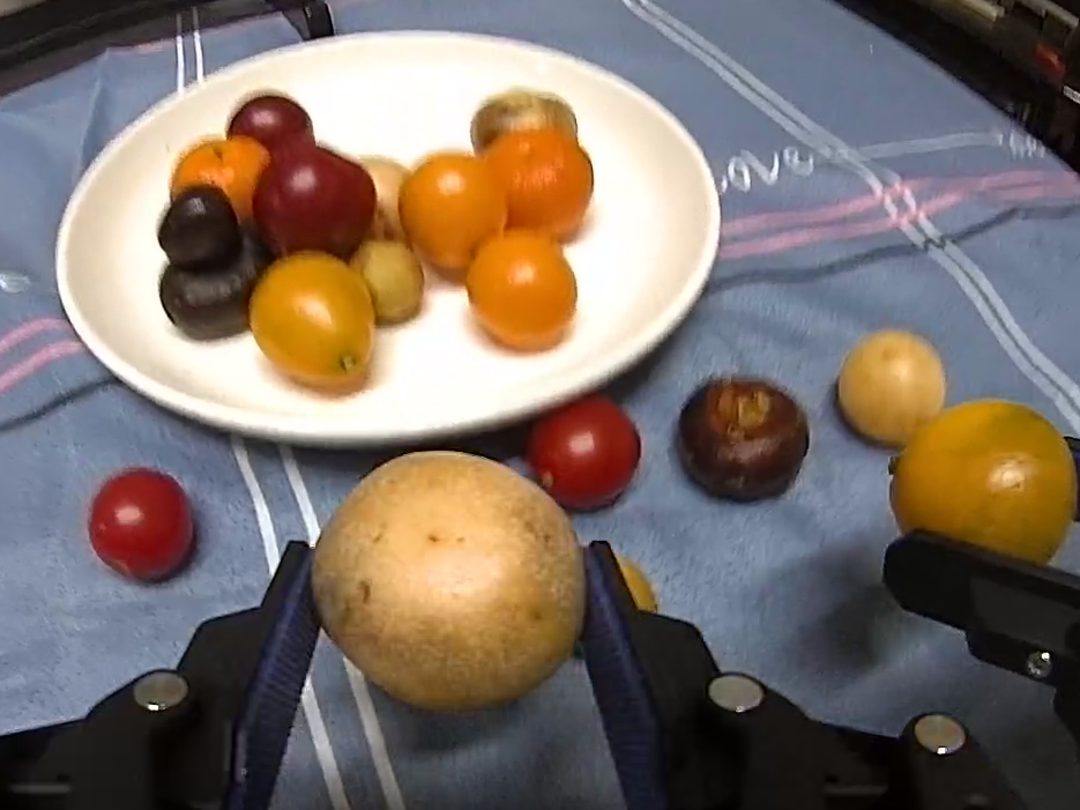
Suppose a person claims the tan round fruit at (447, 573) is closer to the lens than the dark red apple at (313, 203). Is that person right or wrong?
right
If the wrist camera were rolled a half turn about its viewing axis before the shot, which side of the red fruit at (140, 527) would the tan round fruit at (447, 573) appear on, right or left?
left
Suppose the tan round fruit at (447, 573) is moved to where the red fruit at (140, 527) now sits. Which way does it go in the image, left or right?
left
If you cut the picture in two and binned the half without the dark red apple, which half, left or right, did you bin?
right
